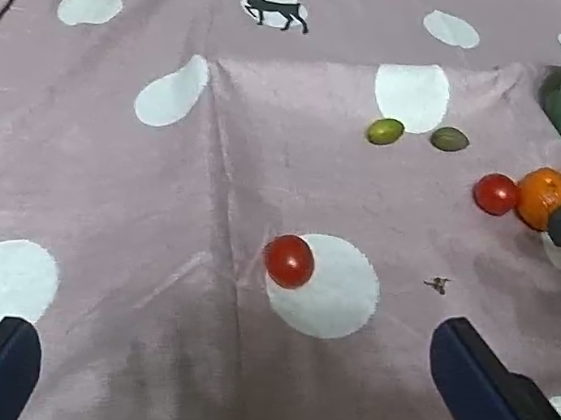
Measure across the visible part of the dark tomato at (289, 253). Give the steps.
True size ≈ 2.9 cm
Opposite edges: (289, 235), (289, 288)
Size in the image = 288 - 235 = 53 px
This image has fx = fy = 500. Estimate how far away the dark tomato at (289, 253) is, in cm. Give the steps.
Depth = focal length · true size / size in the image = 500 · 2.9 / 53 = 27.4 cm
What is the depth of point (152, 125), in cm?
35.4
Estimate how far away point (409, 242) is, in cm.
30.3
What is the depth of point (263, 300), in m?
0.258
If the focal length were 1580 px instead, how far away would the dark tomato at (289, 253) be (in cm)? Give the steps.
Depth = focal length · true size / size in the image = 1580 · 2.9 / 53 = 86.5 cm
